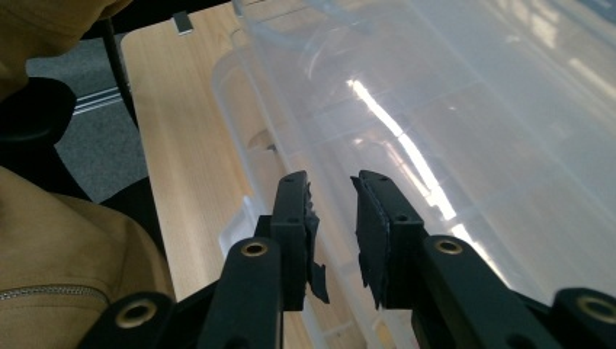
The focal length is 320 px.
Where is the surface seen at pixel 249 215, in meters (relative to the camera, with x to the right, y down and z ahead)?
(-0.035, 0.025, 0.190)

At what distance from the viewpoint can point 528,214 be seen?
0.830 feet

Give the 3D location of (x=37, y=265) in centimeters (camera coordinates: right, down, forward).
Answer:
(-19.4, 6.5, 22.5)

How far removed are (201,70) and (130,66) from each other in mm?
98

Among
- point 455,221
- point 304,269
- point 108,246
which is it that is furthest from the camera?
point 108,246

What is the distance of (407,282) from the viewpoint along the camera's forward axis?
0.255 ft

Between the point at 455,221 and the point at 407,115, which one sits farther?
the point at 407,115

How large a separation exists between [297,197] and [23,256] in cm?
24.6

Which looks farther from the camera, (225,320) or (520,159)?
(520,159)

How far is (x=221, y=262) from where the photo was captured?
0.917 ft

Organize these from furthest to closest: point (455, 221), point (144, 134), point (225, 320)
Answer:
point (144, 134) > point (455, 221) > point (225, 320)

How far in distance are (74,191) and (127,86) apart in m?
0.148

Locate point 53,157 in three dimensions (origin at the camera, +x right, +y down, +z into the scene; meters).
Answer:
(-0.293, -0.019, 0.360)

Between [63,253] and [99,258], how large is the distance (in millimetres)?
27

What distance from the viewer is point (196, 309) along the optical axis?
0.064 m

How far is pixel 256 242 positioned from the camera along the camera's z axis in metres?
0.072

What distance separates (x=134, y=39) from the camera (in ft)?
1.430

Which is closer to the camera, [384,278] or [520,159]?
[384,278]

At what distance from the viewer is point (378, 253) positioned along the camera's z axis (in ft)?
0.264

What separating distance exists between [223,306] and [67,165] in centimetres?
132.0

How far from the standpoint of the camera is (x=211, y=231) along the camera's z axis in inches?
11.59

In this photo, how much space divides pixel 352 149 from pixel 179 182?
17.9 cm

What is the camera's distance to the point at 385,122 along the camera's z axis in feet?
0.925
